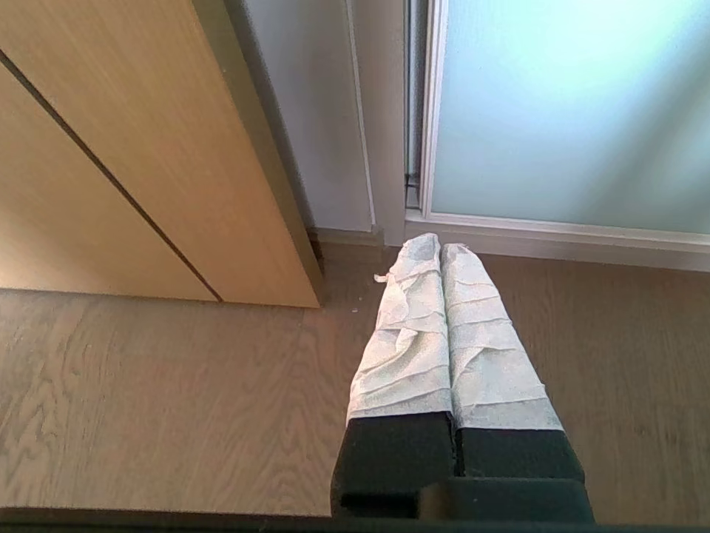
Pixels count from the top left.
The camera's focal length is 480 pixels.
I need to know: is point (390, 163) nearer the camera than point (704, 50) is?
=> No
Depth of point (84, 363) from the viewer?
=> Its depth is about 72.4 cm.
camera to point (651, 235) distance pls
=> I'd estimate 67.2 cm.
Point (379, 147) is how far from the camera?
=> I'd say 55.8 cm.
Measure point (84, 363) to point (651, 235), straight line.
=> It comes to 85.3 cm.
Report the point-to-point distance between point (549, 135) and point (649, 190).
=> Around 17.5 cm, point to point.
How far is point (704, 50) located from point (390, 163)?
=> roughly 33.0 cm
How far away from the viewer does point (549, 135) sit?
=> About 52.7 cm from the camera.
